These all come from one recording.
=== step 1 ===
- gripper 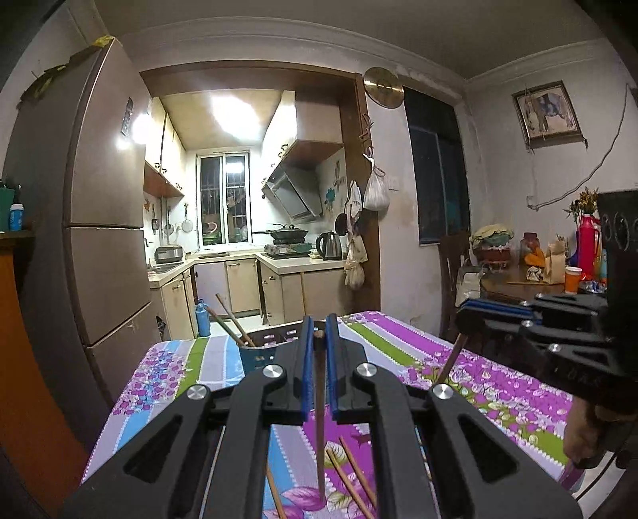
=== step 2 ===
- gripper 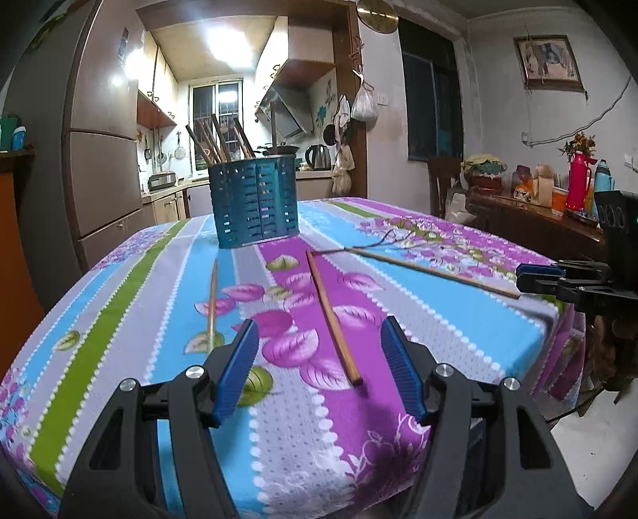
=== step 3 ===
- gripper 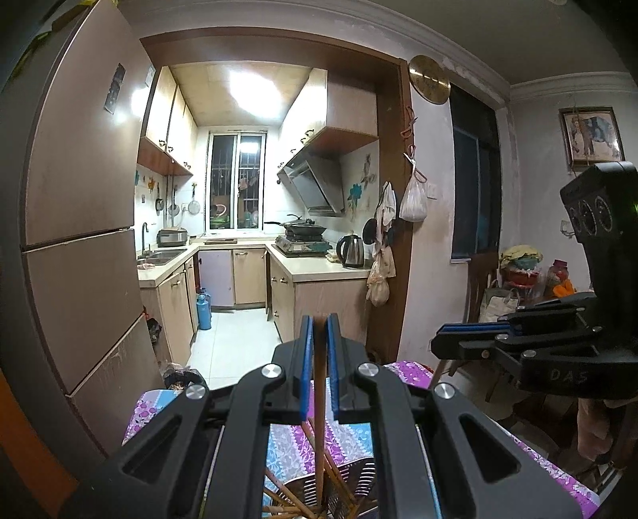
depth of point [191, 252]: 2.17 m
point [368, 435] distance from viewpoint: 0.39 m
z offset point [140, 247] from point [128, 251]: 1.11 m
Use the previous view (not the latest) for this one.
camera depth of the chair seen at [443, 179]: 1.67 m
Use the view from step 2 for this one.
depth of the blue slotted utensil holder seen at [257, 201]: 0.37 m
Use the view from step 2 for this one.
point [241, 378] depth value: 0.09 m
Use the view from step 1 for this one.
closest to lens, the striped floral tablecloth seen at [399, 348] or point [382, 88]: The striped floral tablecloth seen at [399, 348]
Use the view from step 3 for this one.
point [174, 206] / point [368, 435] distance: 3.15 m
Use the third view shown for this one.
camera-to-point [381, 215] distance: 1.30 m
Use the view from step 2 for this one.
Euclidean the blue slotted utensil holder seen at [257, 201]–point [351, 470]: 0.37 m
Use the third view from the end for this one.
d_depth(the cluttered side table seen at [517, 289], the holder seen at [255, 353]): 0.49 m
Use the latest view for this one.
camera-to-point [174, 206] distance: 2.64 m
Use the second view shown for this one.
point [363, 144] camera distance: 1.38 m
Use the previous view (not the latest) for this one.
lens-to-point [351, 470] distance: 0.08 m
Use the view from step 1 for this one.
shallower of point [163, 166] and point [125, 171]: Point [125, 171]
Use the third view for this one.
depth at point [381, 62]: 1.02 m
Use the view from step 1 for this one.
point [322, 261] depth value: 1.74 m
